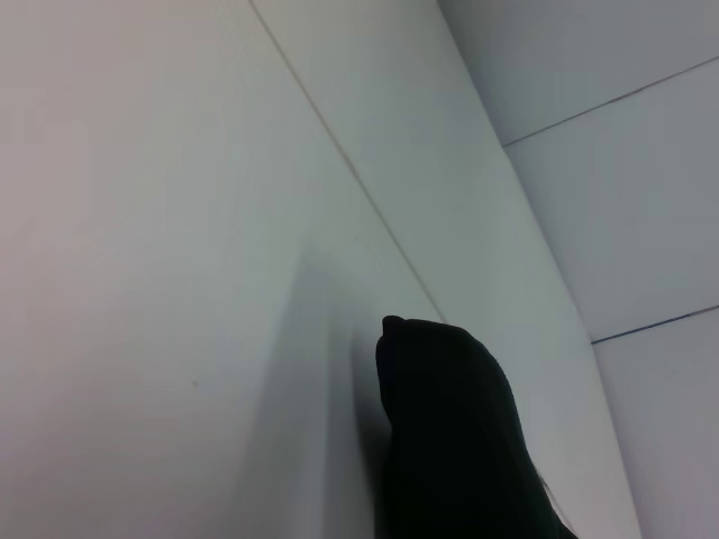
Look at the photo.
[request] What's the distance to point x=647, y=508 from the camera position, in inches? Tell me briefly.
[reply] Estimated at 35.1in.
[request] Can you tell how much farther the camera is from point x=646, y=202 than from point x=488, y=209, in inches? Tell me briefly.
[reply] 12.6in farther.
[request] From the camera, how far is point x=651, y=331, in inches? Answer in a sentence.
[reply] Its depth is about 42.0in.
